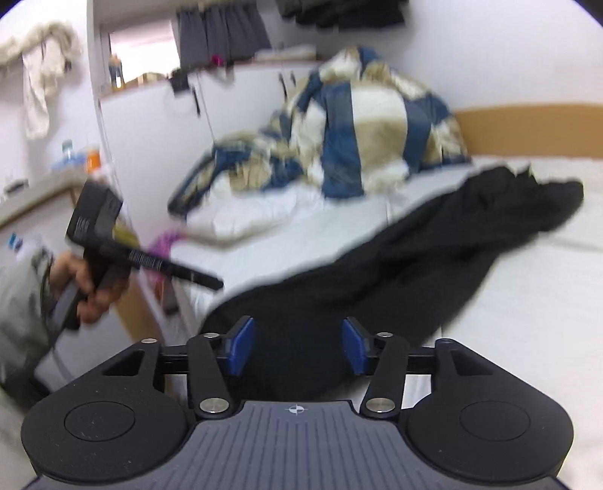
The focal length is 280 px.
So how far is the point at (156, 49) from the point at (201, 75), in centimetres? 93.7 cm
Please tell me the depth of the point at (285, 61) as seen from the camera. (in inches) The depth is 47.2 in.
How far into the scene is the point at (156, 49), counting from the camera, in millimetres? 1385 mm from the camera.
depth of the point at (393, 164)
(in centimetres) 89.9 cm or so.
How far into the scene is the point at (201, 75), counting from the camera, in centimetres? Depth: 101.0 cm.
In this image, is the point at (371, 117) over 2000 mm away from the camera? No.
